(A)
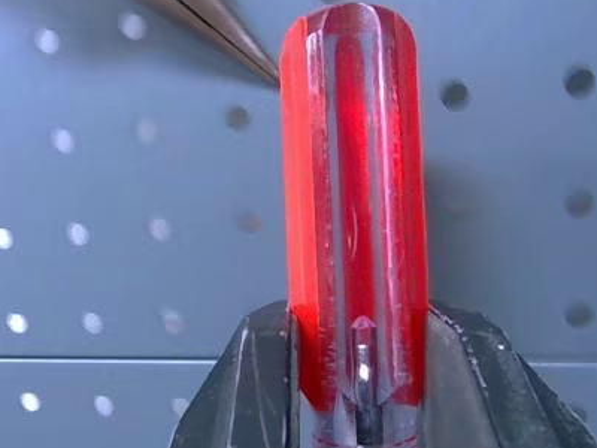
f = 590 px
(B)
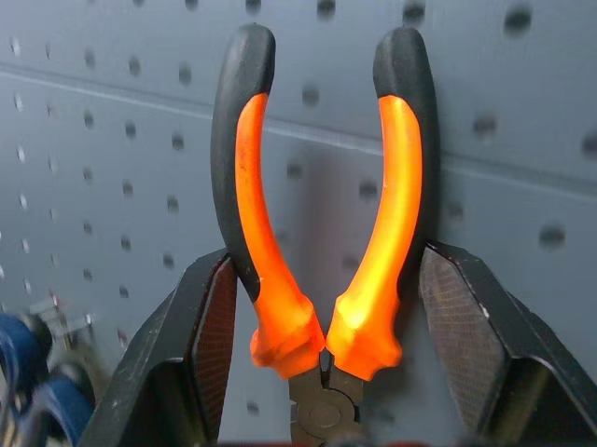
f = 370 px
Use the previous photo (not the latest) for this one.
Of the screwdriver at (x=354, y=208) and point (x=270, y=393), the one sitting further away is the screwdriver at (x=354, y=208).
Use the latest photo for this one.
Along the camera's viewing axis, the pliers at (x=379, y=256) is 0.088 metres out.
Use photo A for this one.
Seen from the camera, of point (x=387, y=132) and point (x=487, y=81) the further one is point (x=487, y=81).
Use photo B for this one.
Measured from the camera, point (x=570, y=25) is 0.081 metres away.
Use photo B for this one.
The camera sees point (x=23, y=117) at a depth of 0.168 metres.
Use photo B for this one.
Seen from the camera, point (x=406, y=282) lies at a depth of 0.091 metres.
